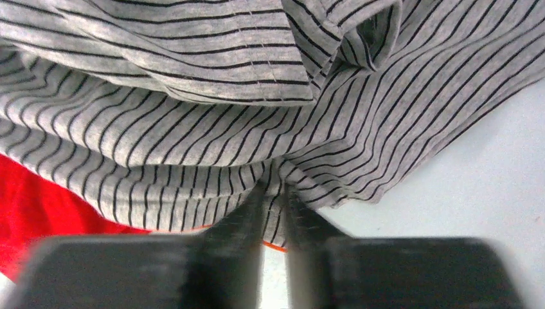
if the hand moves 4 cm straight ahead, does it still fall short of the striped cloth near column 351, row 82
1. No
2. Yes
1.
distance from fingertips to the red cloth near column 44, row 212?
1. 25.0 cm
2. 11.6 cm
2.
Must the jaws be moved left so they line up with the striped cloth near column 351, row 82?
1. No
2. Yes
1.
